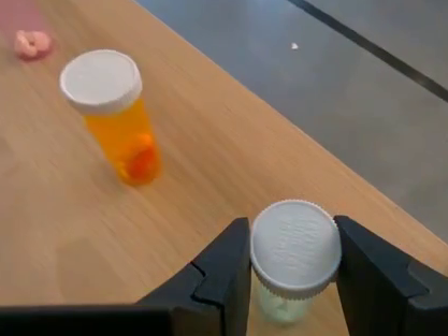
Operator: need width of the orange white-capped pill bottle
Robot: around 0.9 inches
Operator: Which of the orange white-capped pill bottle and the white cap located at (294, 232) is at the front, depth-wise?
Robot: the white cap
